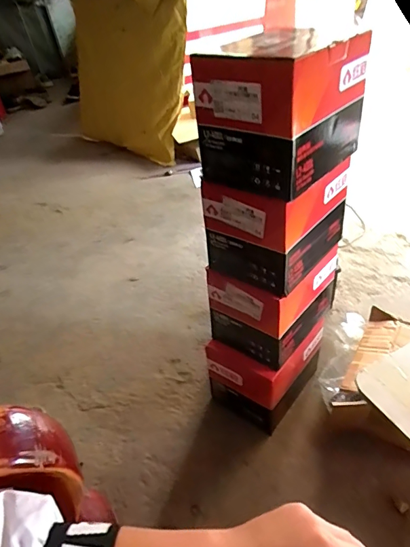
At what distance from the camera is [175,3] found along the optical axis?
1.712 m

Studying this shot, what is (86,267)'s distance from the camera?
5.316ft

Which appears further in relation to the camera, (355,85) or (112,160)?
(112,160)

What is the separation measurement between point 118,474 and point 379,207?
4.510 ft

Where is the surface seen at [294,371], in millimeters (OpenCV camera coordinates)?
(215, 234, 995)

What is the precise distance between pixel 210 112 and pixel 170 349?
812 mm

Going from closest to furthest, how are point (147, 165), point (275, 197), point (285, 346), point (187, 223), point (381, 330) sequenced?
point (275, 197), point (285, 346), point (381, 330), point (187, 223), point (147, 165)

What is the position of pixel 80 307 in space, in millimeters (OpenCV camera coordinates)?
(-416, 114, 1392)

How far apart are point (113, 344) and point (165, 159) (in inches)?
53.74

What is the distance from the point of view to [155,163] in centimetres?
225.0

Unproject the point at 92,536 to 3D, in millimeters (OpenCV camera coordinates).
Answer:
(-91, 212, 336)

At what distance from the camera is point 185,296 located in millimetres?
1474

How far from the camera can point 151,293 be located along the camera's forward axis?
1.465m

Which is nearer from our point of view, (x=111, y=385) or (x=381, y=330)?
(x=381, y=330)

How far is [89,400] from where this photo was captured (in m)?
1.130

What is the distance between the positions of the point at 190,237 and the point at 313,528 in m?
1.440

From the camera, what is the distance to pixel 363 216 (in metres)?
1.656

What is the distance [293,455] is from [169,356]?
0.459 meters

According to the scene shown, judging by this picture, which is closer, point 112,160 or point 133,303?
point 133,303

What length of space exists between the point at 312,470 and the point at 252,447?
0.155 m

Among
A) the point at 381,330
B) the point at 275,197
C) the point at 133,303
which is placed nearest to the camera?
the point at 275,197

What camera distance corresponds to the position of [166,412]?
1.082m

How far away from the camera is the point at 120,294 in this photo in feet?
4.727
